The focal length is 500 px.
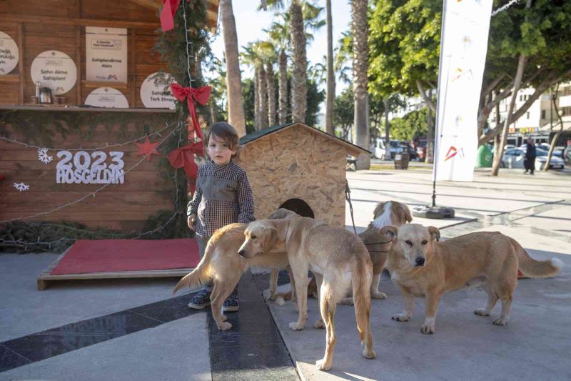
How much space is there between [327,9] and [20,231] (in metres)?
22.8

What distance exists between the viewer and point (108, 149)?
24.0ft

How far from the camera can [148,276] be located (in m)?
5.59

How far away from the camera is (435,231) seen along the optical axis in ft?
14.4

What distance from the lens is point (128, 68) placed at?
35.0 ft

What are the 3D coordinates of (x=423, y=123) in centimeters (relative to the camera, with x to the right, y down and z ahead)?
(2169, -1053, 7888)

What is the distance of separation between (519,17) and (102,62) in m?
17.2

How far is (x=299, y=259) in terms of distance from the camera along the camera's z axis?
418 cm

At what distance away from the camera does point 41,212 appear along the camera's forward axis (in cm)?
722

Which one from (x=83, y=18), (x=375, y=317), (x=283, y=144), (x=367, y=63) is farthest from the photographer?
(x=367, y=63)

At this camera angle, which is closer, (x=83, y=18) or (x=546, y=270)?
(x=546, y=270)

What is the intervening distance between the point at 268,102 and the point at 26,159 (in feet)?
134

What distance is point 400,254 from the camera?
4.43 m

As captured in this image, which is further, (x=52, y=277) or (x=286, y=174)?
(x=286, y=174)

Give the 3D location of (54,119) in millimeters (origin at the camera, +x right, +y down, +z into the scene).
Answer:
(-3309, -1013, 7199)

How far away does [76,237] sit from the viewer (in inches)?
282

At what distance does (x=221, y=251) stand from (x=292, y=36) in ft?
87.2

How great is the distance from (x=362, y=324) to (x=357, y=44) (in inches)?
917

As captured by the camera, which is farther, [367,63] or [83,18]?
[367,63]

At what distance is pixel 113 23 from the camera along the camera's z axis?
34.2ft

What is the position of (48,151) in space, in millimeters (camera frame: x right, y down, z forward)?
(-3407, -564, 7211)

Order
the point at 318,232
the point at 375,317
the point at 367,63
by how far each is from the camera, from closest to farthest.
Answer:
the point at 318,232, the point at 375,317, the point at 367,63

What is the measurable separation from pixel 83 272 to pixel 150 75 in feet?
20.5
